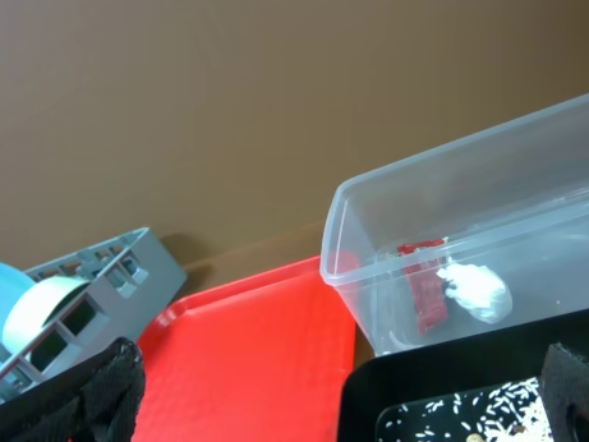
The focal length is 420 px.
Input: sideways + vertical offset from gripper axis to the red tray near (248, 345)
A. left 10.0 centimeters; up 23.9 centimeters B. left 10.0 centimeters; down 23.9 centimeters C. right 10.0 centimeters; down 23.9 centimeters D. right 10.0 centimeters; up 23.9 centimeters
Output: B. left 10.0 centimeters; down 23.9 centimeters
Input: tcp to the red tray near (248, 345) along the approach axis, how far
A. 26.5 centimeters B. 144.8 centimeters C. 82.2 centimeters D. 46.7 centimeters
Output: A. 26.5 centimeters
